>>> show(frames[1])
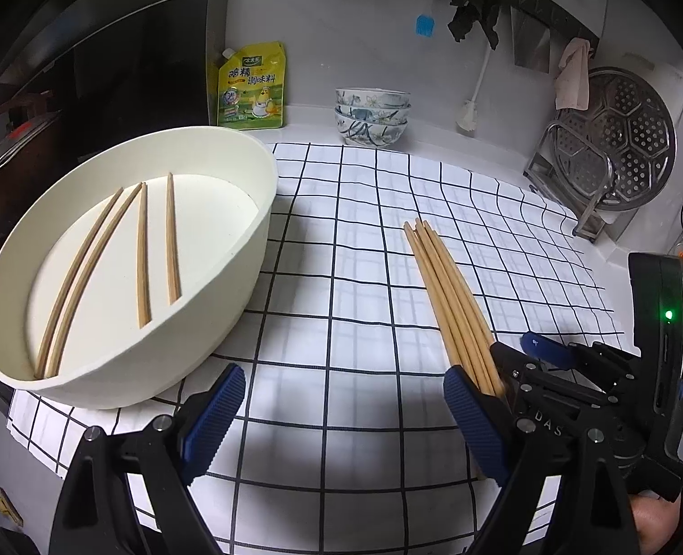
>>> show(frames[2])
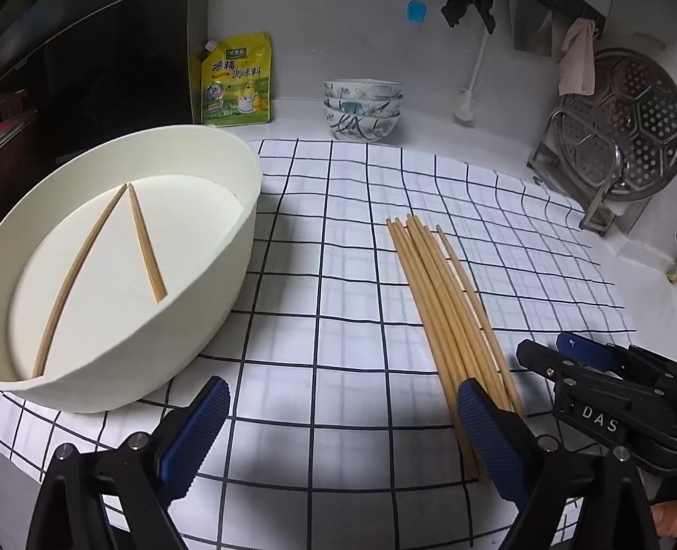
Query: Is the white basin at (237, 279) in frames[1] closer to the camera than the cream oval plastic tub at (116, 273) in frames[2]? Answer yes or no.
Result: yes
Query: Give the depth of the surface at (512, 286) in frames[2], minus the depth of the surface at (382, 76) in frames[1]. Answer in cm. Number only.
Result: -15
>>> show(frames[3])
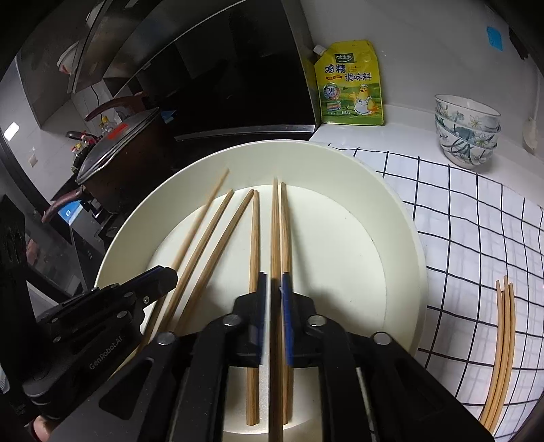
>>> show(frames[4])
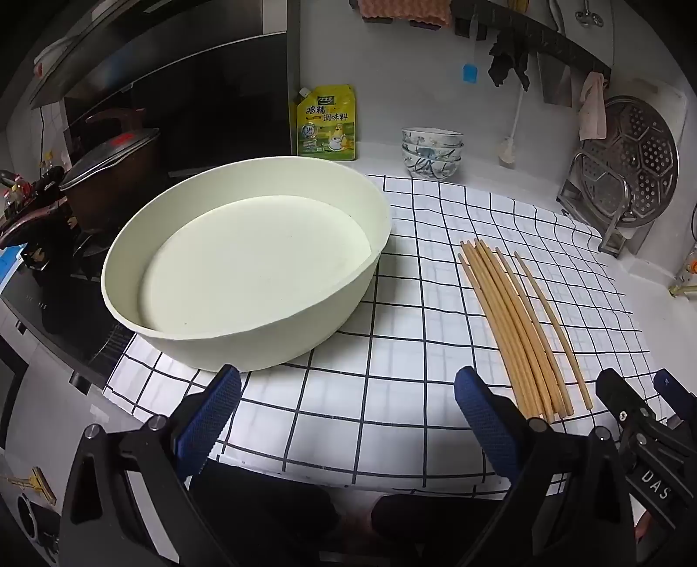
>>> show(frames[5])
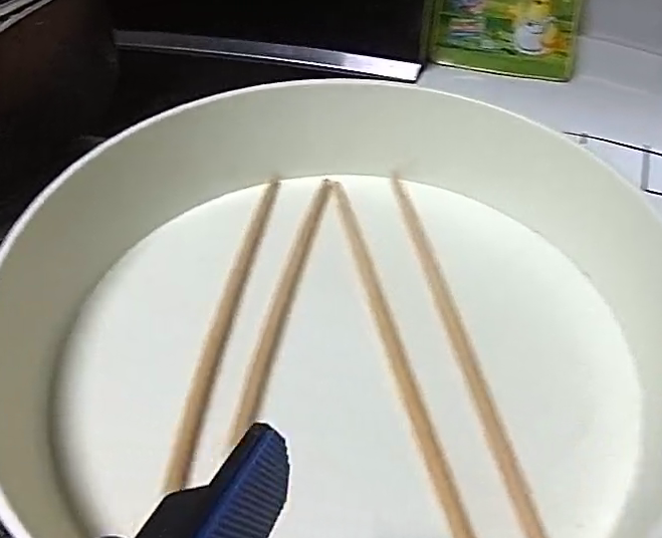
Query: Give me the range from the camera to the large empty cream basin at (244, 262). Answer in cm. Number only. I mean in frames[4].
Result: 26
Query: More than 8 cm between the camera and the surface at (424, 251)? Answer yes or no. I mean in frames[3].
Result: yes
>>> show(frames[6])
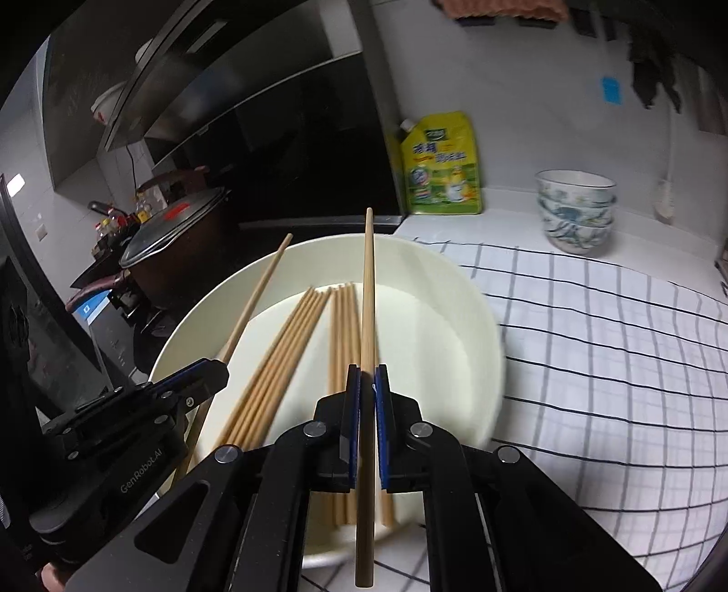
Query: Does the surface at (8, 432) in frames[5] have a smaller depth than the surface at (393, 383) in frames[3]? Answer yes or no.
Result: no
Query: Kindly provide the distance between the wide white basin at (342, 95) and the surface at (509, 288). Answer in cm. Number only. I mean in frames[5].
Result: 14
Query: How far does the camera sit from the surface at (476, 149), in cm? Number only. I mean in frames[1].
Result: 49
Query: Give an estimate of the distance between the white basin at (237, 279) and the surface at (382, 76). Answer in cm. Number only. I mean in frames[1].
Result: 48
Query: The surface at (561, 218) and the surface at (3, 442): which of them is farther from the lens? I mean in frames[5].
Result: surface at (561, 218)
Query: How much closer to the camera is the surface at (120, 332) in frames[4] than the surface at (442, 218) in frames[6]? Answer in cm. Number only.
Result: 23
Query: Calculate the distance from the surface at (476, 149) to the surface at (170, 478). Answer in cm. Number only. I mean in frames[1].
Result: 64
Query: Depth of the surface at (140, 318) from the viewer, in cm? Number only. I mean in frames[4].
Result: 20
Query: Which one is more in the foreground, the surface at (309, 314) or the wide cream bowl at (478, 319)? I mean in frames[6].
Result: wide cream bowl at (478, 319)
